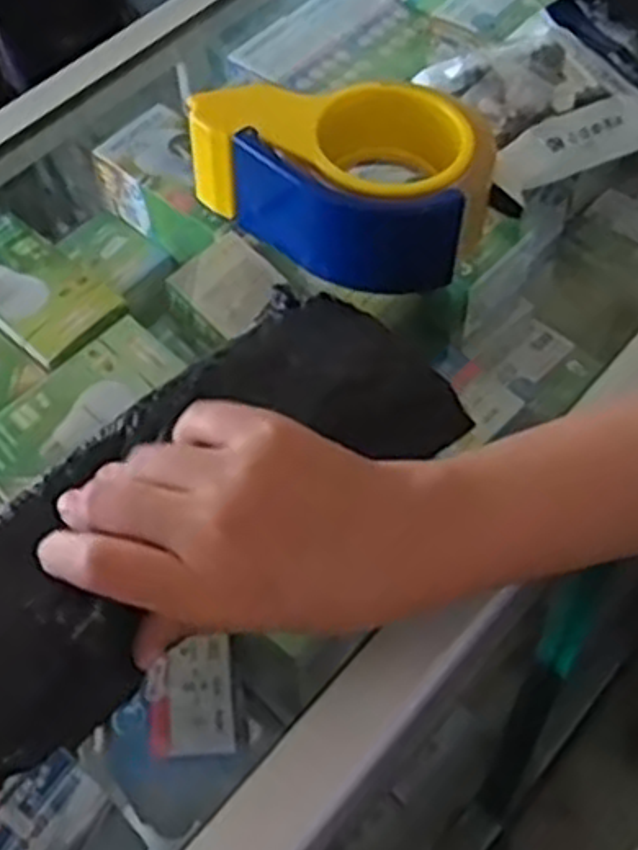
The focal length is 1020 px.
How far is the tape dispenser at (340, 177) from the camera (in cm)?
49.3
